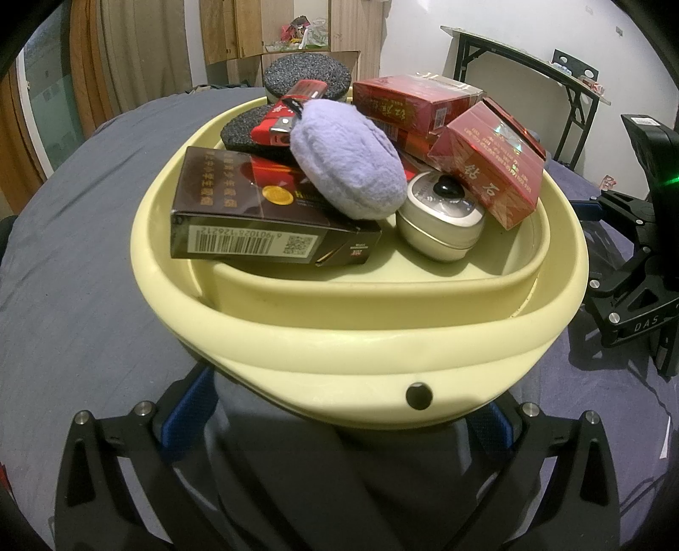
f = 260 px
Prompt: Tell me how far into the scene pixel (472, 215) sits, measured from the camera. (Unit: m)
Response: About 0.096 m.

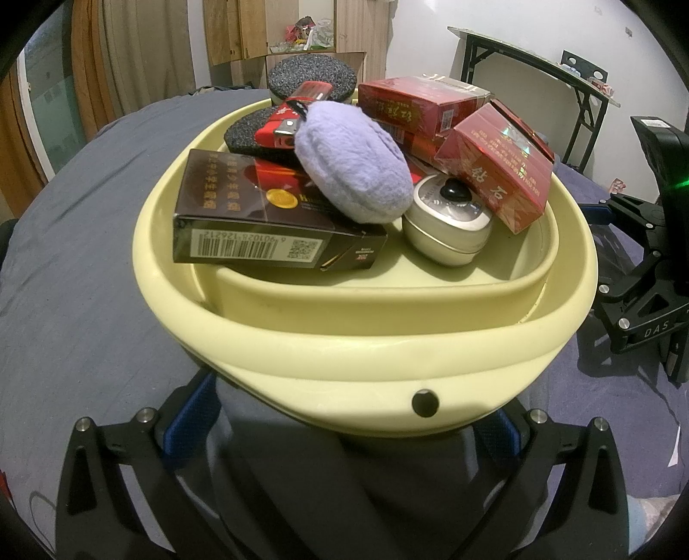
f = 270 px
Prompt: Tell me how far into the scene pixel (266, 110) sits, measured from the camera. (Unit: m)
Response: About 0.131 m.

